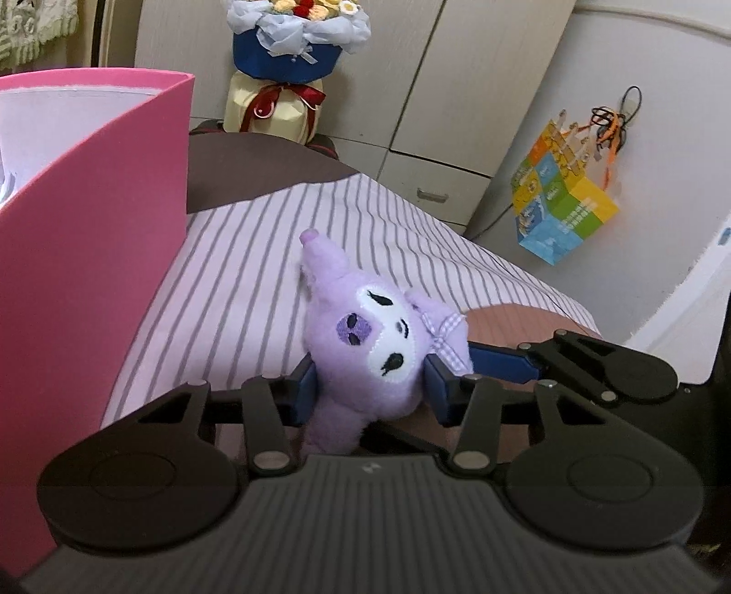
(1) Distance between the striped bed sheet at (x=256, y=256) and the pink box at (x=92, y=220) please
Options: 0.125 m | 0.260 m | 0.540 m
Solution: 0.125 m
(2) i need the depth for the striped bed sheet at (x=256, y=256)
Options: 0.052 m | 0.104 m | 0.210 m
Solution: 0.210 m
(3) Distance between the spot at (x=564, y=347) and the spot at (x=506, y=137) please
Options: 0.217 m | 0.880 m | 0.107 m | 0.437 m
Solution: 0.880 m
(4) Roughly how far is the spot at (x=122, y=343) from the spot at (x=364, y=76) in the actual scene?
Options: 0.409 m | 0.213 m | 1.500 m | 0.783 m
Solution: 0.783 m
